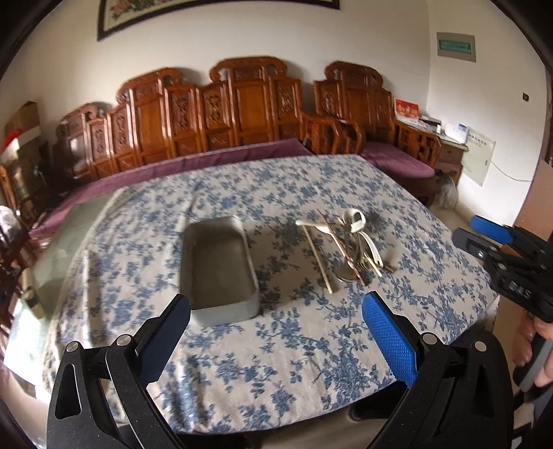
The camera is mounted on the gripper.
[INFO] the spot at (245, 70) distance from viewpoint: 107.7 cm.
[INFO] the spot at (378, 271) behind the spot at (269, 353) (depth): 10.3 cm.
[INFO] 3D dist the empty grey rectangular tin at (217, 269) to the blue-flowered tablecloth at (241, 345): 15.8 cm.
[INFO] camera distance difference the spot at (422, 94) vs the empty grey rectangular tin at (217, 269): 92.5 cm.
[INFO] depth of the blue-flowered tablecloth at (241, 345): 27.5 cm.
